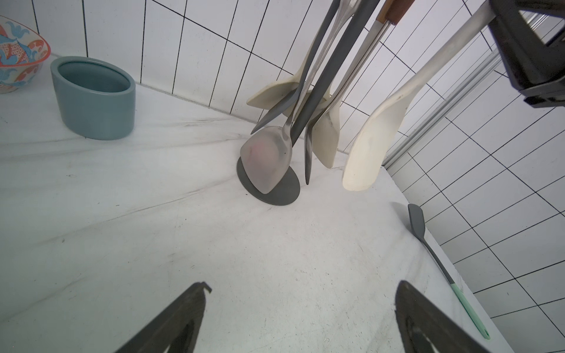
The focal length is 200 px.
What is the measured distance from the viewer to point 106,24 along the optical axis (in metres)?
0.34

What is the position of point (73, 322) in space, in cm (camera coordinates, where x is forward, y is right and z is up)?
(16.4, -18.1, -11.2)

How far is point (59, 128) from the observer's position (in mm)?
253

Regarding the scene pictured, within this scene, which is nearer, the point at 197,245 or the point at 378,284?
the point at 197,245

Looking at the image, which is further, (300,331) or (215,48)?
(215,48)

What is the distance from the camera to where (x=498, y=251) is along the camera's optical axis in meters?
0.54

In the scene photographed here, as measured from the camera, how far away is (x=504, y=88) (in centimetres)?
58.1

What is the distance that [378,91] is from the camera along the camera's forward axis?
23.48 inches

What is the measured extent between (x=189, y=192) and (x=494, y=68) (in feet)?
2.94

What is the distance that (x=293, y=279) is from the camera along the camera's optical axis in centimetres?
29.2

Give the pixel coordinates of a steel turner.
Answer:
(265, 161)

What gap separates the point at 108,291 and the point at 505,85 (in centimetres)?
96.1

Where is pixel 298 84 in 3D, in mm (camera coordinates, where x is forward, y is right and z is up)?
(285, 9, 125)

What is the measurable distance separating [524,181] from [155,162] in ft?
2.77

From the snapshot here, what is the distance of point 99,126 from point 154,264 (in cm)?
18.6

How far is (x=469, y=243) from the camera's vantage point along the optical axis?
1.938 ft

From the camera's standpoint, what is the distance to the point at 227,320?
0.22 m

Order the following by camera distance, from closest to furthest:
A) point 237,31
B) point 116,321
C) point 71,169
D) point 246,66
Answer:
1. point 116,321
2. point 71,169
3. point 237,31
4. point 246,66
